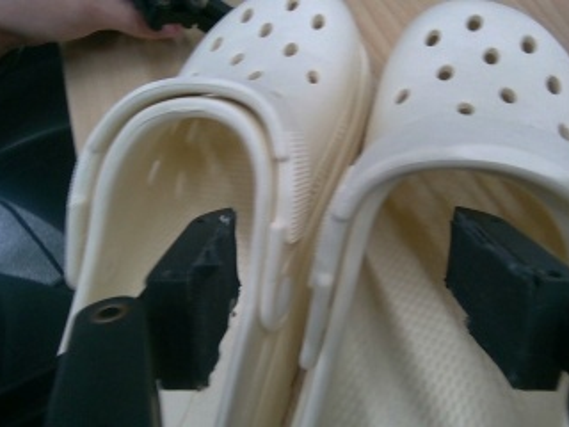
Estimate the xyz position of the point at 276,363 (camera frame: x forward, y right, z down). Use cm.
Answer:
(15.6, -0.3, 6.0)

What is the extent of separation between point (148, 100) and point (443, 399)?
0.556 ft

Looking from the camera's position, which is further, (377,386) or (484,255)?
(377,386)

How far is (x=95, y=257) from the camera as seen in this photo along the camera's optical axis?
0.515 feet

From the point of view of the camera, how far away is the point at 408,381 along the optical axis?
17.0 cm

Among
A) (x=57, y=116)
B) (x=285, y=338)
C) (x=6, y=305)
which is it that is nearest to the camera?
(x=285, y=338)

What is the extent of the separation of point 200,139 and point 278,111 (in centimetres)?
9.6

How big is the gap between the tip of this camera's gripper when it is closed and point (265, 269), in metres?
0.03

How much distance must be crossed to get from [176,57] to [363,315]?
0.24 m

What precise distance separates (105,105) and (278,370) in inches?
9.29

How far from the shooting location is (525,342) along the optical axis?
2.74 inches

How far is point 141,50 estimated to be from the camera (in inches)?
12.29

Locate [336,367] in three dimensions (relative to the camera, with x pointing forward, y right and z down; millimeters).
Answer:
(179, 25, 72)

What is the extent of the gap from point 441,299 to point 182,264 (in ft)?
0.47

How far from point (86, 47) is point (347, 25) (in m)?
0.24

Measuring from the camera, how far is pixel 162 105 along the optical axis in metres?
0.14

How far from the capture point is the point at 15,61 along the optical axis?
34.1 centimetres

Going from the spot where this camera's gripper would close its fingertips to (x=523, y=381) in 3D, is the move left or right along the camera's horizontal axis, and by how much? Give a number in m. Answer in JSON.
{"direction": "right", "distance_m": 0.030}

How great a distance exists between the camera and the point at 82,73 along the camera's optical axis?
316 mm

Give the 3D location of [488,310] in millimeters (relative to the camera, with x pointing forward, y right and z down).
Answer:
(81, 44, 21)

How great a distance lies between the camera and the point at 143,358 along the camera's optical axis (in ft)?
0.19

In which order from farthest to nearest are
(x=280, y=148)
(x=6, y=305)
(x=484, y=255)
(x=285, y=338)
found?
1. (x=6, y=305)
2. (x=285, y=338)
3. (x=280, y=148)
4. (x=484, y=255)

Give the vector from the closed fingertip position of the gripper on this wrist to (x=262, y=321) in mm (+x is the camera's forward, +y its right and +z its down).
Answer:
(25, -24, 31)

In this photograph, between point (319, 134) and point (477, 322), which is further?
point (319, 134)

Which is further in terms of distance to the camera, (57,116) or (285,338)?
(57,116)

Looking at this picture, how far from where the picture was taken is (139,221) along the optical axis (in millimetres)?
194

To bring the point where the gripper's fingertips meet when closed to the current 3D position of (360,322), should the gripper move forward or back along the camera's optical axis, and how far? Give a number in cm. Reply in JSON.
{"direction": "forward", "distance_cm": 7.3}
